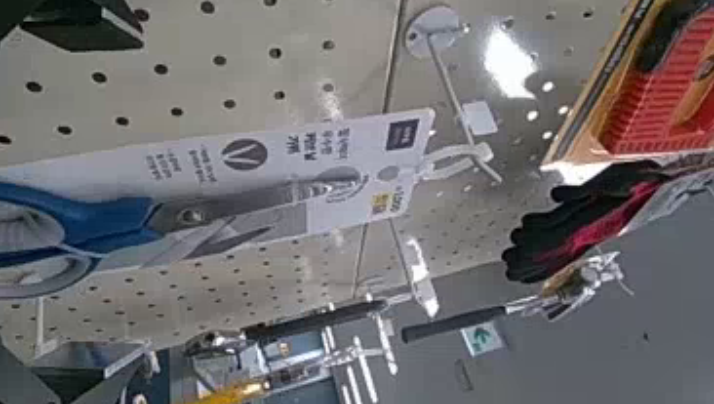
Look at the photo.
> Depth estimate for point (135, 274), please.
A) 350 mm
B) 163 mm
A)
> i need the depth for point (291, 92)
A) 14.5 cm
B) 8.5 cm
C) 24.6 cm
C)
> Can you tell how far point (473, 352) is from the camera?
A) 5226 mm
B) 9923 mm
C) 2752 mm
C)
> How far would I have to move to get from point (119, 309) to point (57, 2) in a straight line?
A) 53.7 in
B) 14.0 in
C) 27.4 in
B)
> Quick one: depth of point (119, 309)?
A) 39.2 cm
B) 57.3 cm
A)
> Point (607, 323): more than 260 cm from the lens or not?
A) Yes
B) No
B)
